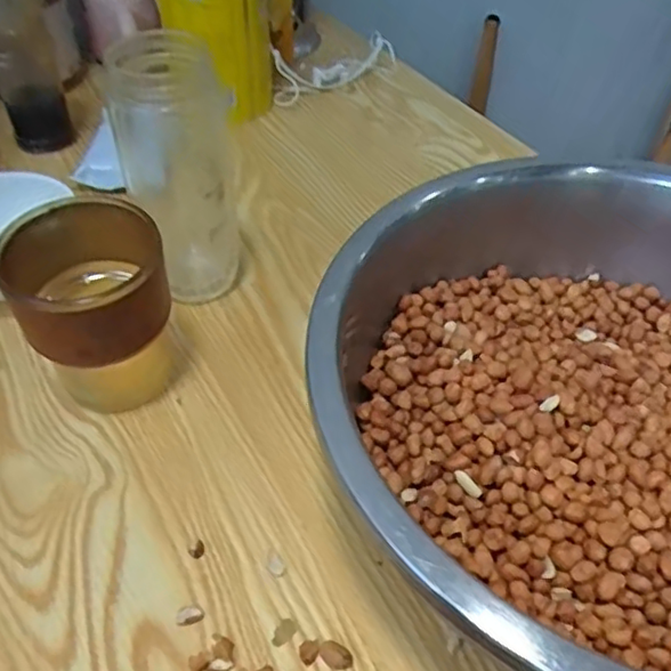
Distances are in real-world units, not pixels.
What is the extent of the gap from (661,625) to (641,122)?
4.046ft

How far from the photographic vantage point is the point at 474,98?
3.578 ft

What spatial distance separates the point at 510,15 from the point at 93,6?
701 millimetres

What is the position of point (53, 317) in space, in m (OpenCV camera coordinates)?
(-0.139, -0.009, 0.334)

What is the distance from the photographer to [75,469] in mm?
391

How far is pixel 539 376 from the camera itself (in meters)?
0.36

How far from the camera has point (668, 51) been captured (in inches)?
50.07

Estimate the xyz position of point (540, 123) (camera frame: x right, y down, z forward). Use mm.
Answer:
(361, -373, 1200)

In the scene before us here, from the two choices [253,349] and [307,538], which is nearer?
[307,538]

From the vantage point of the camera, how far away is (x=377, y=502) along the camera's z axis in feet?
0.85

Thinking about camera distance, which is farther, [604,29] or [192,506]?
[604,29]

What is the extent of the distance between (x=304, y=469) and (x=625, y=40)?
1.16 metres

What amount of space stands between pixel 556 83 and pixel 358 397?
100.9 cm

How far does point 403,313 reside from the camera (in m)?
0.40

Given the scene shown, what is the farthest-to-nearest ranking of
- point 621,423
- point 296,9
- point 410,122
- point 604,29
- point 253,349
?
point 604,29 > point 296,9 > point 410,122 > point 253,349 > point 621,423

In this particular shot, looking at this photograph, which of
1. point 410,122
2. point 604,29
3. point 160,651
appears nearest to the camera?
point 160,651

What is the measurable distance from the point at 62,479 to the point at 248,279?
0.624 ft

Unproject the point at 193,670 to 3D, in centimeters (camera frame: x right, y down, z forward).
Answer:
(-6.6, 15.6, 31.6)

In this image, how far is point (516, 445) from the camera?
1.106 feet

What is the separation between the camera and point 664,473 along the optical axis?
1.090ft

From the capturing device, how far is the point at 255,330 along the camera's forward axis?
46.6 centimetres

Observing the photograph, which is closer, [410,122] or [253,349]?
[253,349]

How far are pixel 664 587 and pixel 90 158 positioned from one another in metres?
0.52
